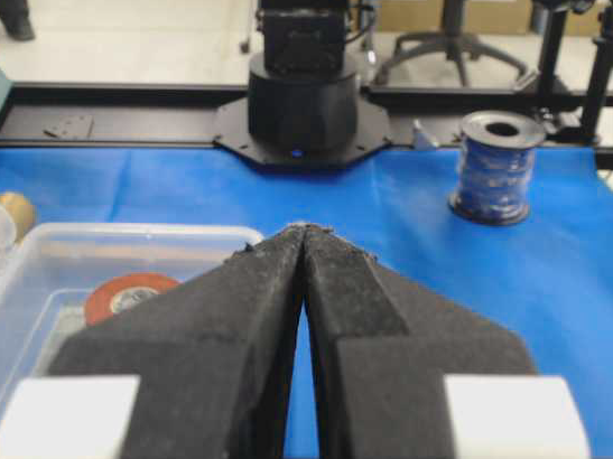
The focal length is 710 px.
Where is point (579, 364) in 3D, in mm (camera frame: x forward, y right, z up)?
(528, 202, -100)

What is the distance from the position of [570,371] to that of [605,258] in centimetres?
16.7

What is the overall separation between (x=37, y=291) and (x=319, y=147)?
34.9 cm

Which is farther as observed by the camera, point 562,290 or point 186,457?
point 562,290

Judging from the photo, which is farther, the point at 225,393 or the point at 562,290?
the point at 562,290

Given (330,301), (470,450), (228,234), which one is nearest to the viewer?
(470,450)

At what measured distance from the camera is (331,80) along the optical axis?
740 mm

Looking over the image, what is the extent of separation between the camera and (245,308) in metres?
0.105

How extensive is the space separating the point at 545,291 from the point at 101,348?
560 millimetres

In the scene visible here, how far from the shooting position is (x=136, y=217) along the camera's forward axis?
0.687m

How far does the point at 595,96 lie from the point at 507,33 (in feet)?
10.159

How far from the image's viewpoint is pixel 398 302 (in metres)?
0.108

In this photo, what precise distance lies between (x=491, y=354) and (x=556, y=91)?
0.921 meters

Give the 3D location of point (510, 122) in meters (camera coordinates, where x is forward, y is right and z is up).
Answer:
(0.676, 0.193, 0.102)

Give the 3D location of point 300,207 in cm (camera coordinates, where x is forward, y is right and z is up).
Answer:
(70.7, -0.6, 2.2)

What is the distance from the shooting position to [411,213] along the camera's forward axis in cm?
70.4

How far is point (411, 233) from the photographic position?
674 mm

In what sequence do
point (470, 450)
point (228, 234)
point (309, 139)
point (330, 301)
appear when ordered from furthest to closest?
point (309, 139) → point (228, 234) → point (330, 301) → point (470, 450)

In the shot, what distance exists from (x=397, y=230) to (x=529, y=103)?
0.372 m

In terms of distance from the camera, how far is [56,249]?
1.825 feet

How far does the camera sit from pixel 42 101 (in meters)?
0.914

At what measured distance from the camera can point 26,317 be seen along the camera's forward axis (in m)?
0.518
